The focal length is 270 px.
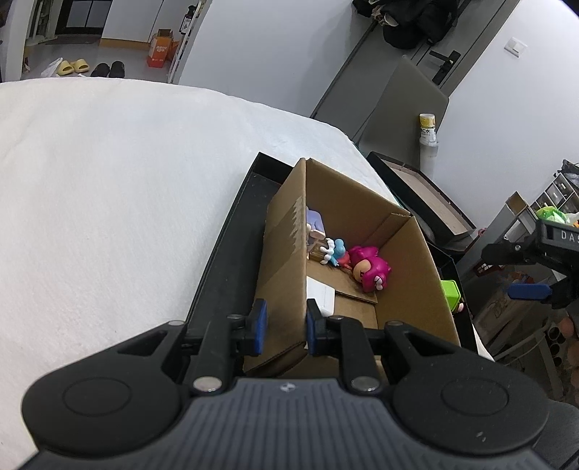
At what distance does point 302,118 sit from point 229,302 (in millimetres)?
570

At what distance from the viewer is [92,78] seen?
1.186ft

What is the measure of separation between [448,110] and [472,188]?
1.167 feet

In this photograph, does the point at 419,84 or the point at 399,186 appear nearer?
the point at 399,186

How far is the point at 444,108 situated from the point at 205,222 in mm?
1092

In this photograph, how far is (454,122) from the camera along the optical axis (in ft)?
2.886

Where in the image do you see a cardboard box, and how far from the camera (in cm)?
(286, 260), 17.5 cm

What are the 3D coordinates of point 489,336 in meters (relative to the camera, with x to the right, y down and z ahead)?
(0.620, 0.289, 0.618)

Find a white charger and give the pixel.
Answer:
(320,293)

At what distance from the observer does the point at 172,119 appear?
0.383 metres

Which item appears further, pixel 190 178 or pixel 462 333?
pixel 462 333

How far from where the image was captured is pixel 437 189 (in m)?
0.928

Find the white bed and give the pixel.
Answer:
(109, 203)

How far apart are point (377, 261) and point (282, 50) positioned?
4.736ft

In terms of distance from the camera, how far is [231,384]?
60 mm

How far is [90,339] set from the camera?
0.148 metres

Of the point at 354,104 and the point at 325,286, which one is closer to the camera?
the point at 325,286

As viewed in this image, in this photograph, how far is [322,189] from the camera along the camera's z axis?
276mm

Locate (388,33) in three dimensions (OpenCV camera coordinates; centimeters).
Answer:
(50.8, -105.0, 98.4)

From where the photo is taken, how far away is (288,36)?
3.820 ft
